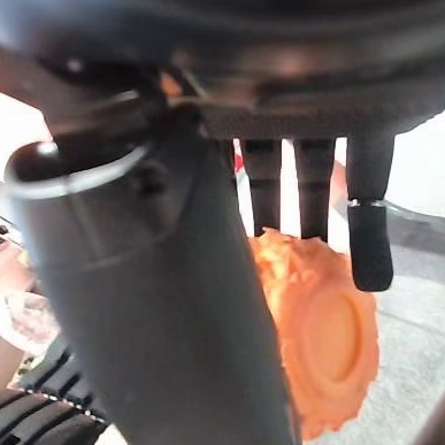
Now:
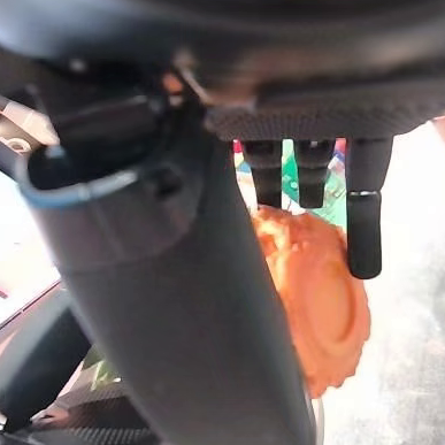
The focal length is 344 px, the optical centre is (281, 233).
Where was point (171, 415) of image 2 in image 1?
on the gripper
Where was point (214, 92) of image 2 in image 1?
on the gripper
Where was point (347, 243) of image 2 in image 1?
moved
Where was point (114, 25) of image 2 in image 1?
on the gripper
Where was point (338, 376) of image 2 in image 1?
moved
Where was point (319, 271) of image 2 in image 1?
moved
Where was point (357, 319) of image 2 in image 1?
moved
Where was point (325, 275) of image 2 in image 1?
moved
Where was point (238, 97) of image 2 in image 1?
on the gripper
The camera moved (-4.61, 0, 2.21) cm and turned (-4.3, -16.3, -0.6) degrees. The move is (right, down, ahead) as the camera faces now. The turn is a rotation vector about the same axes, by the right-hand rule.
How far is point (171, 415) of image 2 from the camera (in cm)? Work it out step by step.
Same point in image 1: it moves with the camera, so can't triangulate
Depth: about 7.0 cm
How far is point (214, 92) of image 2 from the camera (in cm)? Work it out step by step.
Same point in image 1: it moves with the camera, so can't triangulate
Depth: about 5.0 cm
